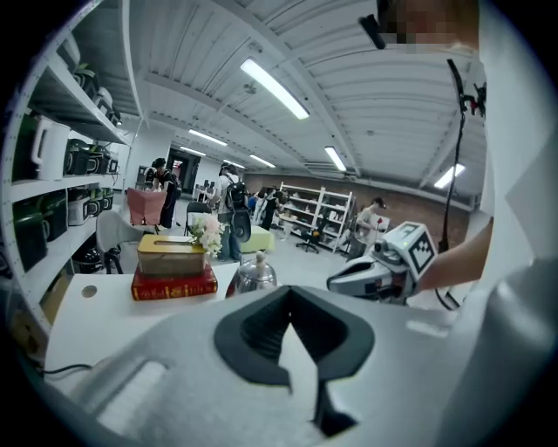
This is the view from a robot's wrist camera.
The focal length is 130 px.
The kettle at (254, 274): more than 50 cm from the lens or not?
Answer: No.
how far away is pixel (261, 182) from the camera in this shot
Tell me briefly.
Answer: About 544 cm.
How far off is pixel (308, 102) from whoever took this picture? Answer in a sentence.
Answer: The depth is 174 cm.
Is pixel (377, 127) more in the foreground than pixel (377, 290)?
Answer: No.
